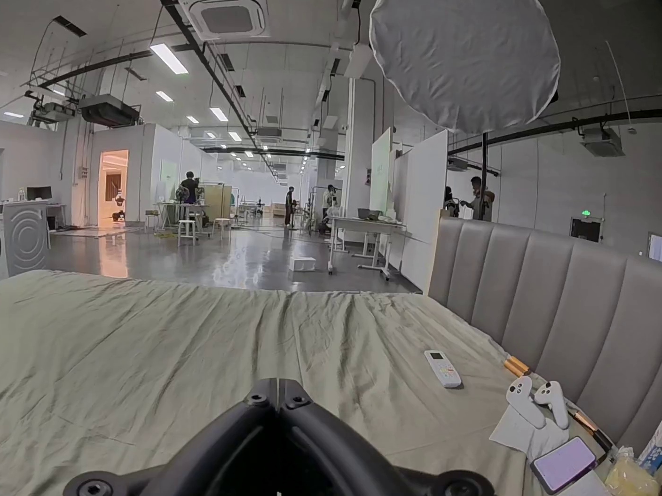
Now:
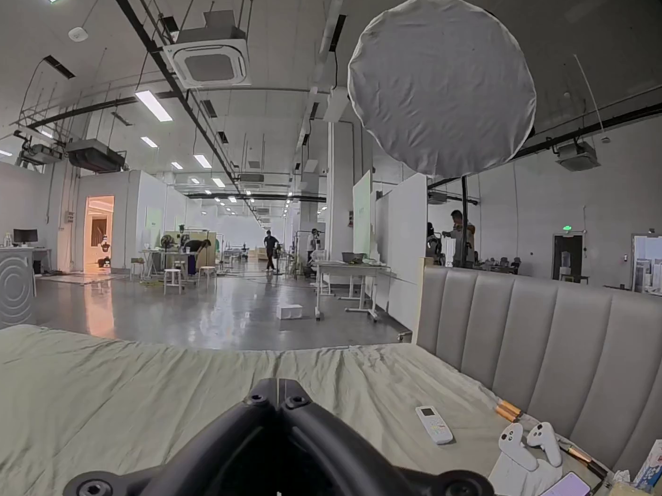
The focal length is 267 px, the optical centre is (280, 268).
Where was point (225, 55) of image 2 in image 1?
[243, 7]
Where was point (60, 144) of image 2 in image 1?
[73, 101]
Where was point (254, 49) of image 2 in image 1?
[273, 2]
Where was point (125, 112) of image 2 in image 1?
[139, 66]
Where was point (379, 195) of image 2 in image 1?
[398, 154]
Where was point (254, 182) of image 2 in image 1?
[271, 137]
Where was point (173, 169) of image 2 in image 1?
[189, 123]
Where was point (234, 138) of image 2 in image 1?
[252, 93]
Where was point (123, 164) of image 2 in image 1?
[137, 118]
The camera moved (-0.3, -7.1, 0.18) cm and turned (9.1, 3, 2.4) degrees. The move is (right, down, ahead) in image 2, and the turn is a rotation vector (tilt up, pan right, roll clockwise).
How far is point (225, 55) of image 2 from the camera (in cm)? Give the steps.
In image 1: (243, 7)
Lens distortion: too large to triangulate
Depth: about 252.6 cm
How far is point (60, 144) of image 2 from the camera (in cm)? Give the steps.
In image 1: (73, 101)
Lens distortion: too large to triangulate
Depth: about 501.9 cm
